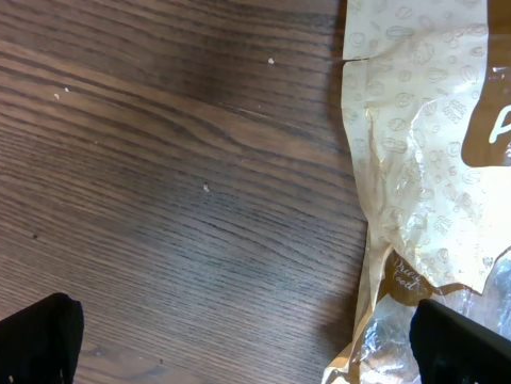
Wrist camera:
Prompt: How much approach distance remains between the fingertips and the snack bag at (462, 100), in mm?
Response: 43 millimeters

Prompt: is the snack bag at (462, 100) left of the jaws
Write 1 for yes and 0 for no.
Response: 0

